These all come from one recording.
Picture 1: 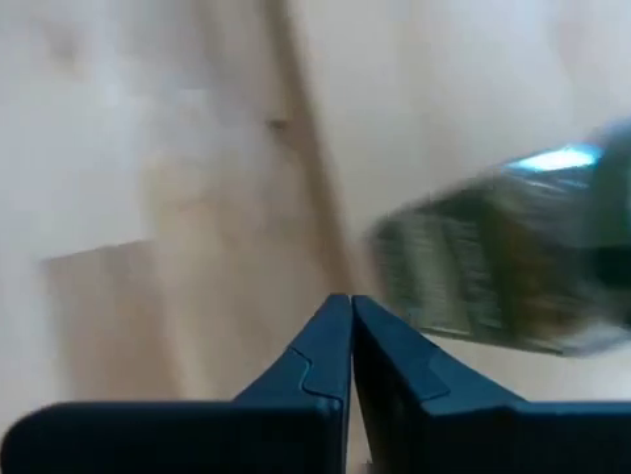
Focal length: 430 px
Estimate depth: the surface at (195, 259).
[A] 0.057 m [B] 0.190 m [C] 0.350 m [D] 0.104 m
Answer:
[B]
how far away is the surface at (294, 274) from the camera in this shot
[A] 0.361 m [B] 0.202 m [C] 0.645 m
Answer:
[B]
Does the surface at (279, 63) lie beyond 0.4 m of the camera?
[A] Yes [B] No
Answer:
[B]
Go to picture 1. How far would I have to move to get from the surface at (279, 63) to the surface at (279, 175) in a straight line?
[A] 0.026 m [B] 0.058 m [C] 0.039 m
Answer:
[B]
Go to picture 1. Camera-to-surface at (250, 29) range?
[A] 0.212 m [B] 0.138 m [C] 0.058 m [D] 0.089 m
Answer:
[A]
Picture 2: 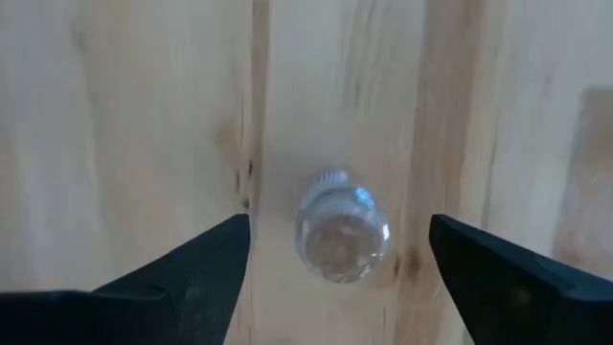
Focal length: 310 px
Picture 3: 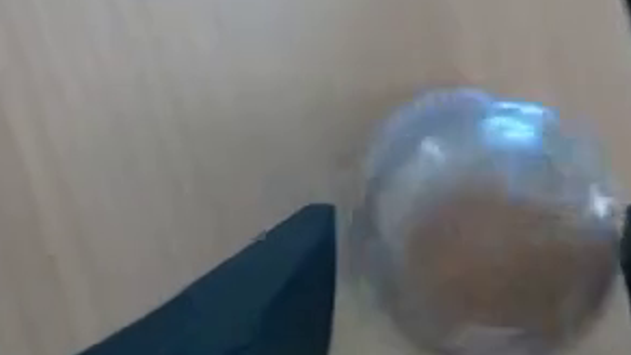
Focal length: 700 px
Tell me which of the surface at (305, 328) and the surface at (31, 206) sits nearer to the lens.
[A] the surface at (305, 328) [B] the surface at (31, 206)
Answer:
[A]
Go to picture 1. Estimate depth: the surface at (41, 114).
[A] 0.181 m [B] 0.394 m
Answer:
[A]
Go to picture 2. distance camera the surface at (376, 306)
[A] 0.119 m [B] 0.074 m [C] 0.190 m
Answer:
[C]
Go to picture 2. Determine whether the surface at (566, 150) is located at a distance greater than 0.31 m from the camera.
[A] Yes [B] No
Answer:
[B]
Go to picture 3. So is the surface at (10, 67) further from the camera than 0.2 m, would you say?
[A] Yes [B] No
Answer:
[B]
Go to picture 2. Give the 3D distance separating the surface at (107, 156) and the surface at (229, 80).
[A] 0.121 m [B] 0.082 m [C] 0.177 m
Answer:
[B]
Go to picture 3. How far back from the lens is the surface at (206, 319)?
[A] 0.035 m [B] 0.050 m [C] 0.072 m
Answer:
[C]
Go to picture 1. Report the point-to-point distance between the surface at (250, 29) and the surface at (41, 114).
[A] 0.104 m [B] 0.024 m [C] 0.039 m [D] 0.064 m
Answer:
[A]
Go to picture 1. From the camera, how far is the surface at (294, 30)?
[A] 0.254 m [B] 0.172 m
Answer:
[B]
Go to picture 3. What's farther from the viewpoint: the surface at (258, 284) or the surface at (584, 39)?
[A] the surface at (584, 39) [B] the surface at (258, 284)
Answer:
[A]
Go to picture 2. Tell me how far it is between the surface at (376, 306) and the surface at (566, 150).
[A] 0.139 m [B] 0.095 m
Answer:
[A]
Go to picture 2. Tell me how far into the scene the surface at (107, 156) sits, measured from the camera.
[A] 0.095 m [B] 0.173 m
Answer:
[B]
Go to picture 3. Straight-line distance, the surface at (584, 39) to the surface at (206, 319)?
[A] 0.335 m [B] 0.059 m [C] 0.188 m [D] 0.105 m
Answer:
[D]
